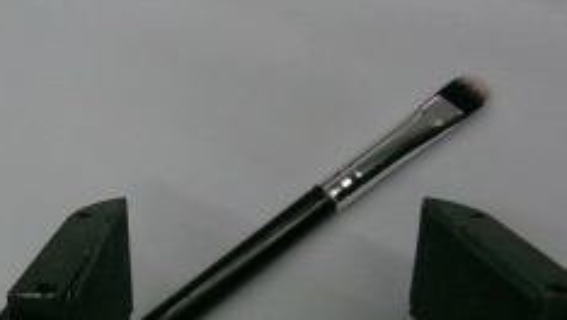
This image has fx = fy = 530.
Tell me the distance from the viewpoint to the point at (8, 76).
13.4 centimeters
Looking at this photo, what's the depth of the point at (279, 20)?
14.8 centimeters
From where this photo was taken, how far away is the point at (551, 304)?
6.6 centimeters
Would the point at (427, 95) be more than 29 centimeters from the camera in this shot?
no
